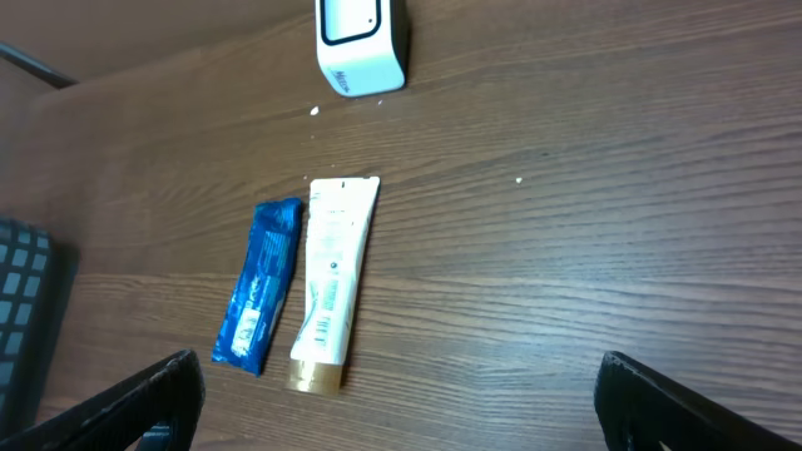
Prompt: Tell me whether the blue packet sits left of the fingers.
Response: Yes

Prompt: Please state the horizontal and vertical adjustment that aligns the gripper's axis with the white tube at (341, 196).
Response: Left by 0.060 metres; down by 0.079 metres

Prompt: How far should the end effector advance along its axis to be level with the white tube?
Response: Approximately 0.327 metres

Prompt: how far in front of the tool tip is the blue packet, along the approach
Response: Approximately 0.274 metres

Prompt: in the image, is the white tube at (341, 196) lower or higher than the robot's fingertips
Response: Higher

